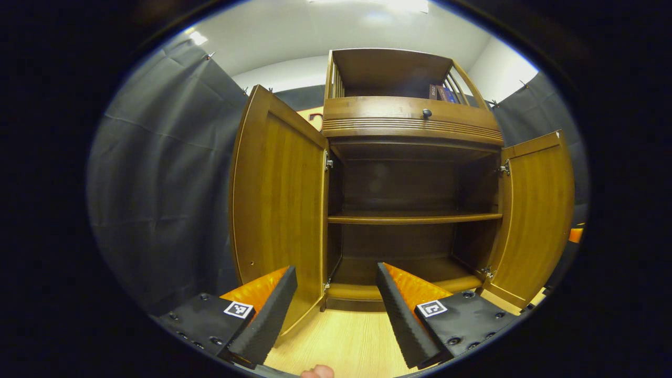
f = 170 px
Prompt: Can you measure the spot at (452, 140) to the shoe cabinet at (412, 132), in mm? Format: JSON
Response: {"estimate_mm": 122}

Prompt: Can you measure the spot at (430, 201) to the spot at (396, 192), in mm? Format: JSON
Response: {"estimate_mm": 174}

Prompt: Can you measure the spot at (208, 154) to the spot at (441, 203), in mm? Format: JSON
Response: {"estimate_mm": 1196}

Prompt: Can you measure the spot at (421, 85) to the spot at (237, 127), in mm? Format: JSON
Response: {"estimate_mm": 1167}

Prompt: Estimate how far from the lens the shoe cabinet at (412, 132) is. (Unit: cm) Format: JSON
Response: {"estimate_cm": 38.2}

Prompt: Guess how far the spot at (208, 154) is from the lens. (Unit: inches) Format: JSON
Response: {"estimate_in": 26.5}

